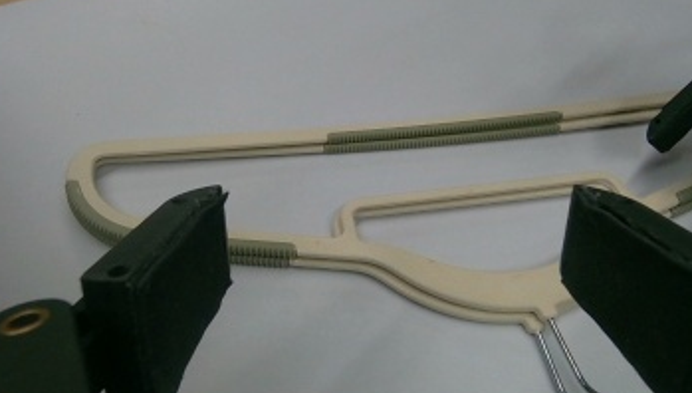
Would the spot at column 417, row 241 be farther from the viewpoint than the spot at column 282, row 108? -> No
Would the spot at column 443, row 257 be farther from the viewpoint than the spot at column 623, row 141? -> No
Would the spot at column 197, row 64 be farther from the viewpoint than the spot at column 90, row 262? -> Yes
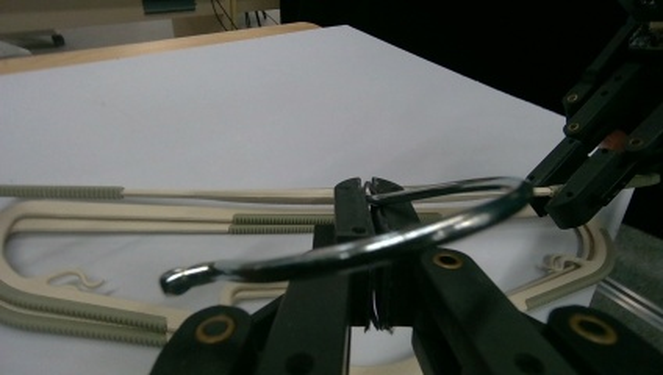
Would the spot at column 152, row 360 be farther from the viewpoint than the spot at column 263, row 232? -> No
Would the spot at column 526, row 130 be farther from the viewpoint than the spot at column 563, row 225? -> Yes
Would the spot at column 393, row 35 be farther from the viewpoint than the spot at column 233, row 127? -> Yes
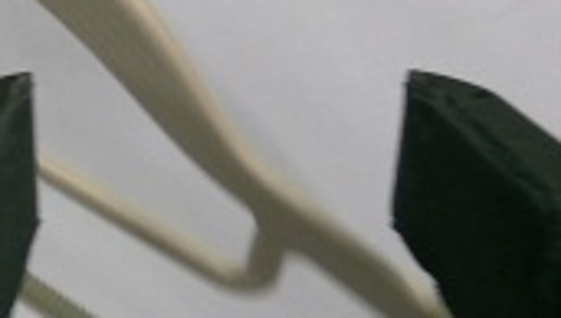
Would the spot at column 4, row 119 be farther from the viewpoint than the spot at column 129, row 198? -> No
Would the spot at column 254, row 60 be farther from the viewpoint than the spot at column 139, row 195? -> Yes
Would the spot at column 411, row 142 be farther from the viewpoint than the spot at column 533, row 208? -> Yes
